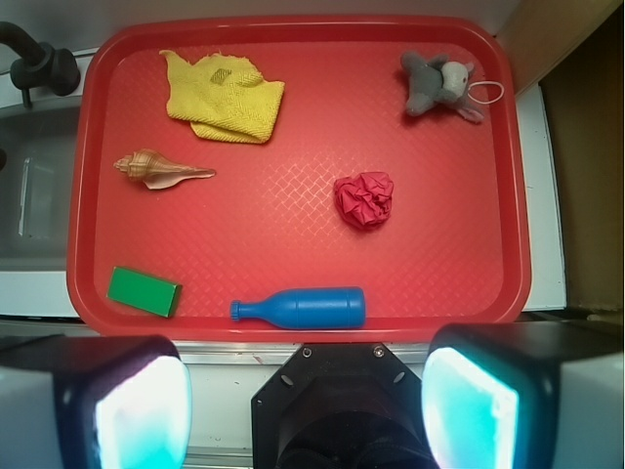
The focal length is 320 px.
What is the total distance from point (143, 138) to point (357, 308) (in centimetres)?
25.9

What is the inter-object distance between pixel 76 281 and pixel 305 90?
0.281 m

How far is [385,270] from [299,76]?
0.670 feet

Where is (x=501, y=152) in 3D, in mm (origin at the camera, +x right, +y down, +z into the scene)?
(193, -81, 294)

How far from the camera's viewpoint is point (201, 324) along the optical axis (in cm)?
28.0

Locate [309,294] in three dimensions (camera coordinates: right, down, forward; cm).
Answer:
(1.0, 4.6, 26.9)

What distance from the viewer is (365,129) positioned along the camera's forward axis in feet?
0.998

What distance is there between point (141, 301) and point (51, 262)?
0.393 ft

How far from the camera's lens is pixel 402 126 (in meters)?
0.304

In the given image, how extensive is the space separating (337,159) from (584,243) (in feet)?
0.784

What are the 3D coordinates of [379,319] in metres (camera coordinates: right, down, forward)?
(0.073, 0.071, 0.284)

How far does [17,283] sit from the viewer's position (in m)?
0.312

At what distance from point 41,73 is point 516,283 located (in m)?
0.496

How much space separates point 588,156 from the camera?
10.29 inches

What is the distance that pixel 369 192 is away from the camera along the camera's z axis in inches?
10.58

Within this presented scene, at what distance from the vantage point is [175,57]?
31.6 centimetres

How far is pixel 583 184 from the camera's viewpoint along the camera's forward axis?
27.0cm

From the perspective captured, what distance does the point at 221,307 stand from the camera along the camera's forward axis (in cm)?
29.0
